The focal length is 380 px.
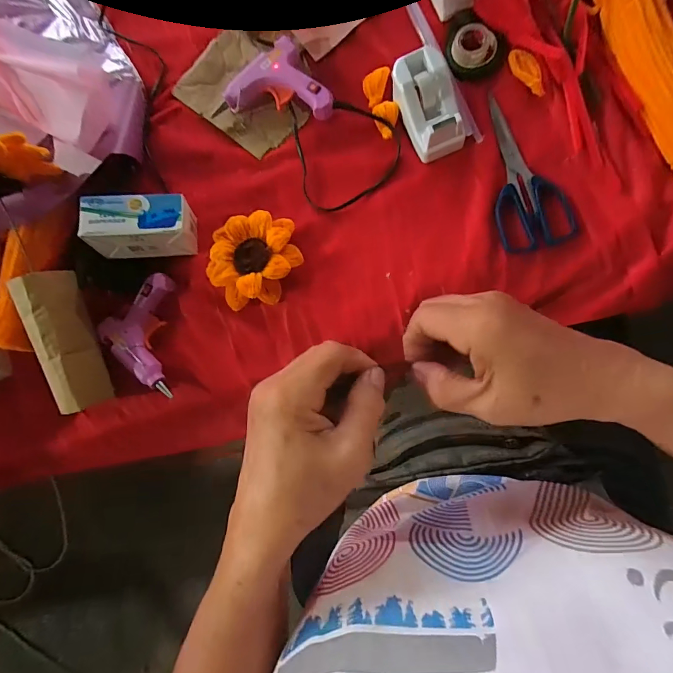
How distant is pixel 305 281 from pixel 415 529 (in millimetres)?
274

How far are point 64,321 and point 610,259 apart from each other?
575mm

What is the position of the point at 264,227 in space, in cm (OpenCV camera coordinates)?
(-8.0, -12.1, 42.1)

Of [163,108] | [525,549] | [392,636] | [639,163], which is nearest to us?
[392,636]

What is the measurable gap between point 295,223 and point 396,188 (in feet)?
0.399

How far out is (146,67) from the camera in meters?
0.474

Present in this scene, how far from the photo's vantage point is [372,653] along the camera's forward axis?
191 mm

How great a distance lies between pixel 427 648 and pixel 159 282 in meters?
0.416

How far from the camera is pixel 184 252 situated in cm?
44.1

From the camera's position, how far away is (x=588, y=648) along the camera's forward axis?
0.556 feet

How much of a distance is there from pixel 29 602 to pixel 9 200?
1.128 m

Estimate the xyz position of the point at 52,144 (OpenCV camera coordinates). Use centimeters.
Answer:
(-32.7, -22.1, 43.8)

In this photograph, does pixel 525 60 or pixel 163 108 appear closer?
pixel 525 60

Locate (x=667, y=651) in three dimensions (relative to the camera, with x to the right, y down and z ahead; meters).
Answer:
(0.137, 0.131, 0.158)

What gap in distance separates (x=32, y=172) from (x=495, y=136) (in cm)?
49.0

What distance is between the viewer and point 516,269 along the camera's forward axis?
40.4cm

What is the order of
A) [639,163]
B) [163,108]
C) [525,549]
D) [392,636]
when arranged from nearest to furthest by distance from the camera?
[392,636] → [525,549] → [639,163] → [163,108]

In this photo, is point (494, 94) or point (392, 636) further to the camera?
point (494, 94)

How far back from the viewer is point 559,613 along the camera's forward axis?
186mm

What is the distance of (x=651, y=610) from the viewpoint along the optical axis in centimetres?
17.3

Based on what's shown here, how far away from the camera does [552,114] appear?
1.308 feet

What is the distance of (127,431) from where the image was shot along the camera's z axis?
47.0 cm
